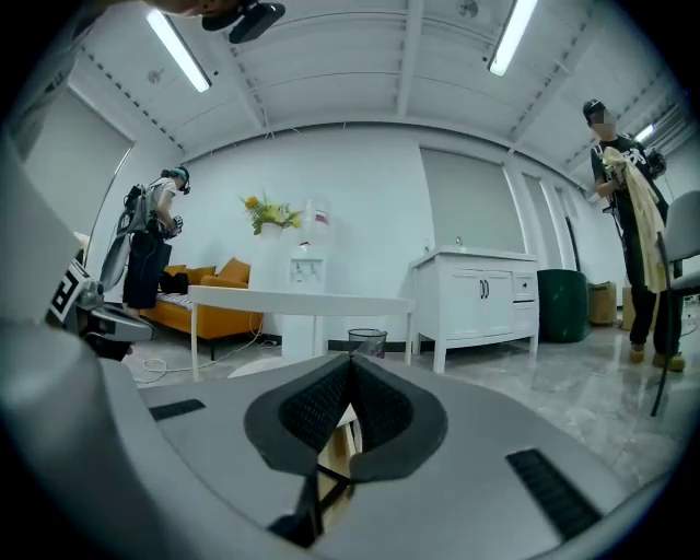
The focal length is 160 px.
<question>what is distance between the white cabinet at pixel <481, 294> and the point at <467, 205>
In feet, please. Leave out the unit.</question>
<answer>4</answer>
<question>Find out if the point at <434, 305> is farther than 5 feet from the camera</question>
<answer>No</answer>
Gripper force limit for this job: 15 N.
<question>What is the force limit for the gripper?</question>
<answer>15 N</answer>
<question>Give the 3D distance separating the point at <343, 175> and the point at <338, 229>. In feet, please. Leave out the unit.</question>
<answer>2</answer>
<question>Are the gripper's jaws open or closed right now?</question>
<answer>The gripper's jaws look closed, with their tips touching.</answer>
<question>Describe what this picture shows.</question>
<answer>A wide fisheye view from a gripper shows a white room with a table, an orange sofa, a cabinet with a sink tap, a water dispenser, flowers and two people standing on either side.</answer>
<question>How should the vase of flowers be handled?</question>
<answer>Gently, keeping it upright.</answer>
